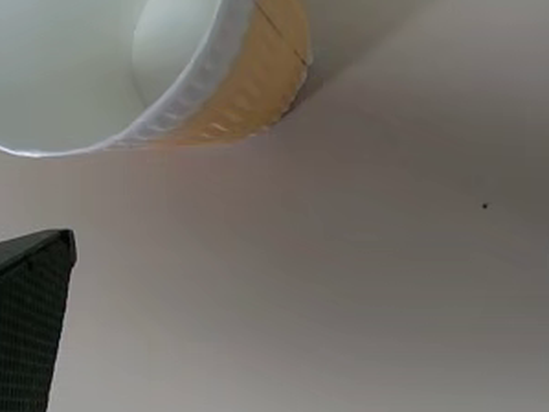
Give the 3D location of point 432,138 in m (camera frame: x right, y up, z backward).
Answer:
(0.043, 0.018, -0.202)

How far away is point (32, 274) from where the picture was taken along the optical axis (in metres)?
0.09

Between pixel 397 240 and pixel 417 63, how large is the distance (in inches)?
1.94

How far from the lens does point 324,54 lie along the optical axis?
0.21m

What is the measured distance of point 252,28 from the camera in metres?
0.14

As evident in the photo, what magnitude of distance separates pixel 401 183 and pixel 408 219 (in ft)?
0.03

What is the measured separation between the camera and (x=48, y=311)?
93 millimetres

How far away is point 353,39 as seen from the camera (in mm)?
207

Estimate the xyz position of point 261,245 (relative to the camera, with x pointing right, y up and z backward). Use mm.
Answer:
(-4, -12, -215)

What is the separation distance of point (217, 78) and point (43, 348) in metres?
0.07

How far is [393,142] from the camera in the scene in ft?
0.67

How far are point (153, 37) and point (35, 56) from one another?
52 mm

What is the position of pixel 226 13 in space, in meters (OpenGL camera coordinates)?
(-0.008, 0.032, -0.120)

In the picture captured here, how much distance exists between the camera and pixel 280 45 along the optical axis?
0.535ft

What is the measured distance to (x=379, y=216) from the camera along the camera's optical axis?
206mm

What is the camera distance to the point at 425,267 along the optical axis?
0.20 meters
